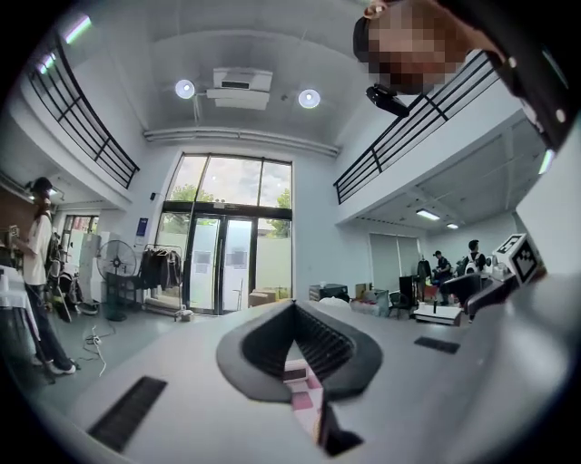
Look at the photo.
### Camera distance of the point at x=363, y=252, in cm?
368.9 cm

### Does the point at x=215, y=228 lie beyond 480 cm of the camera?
No

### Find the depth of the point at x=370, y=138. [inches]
100.2 in

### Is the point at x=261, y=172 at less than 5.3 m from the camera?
Yes

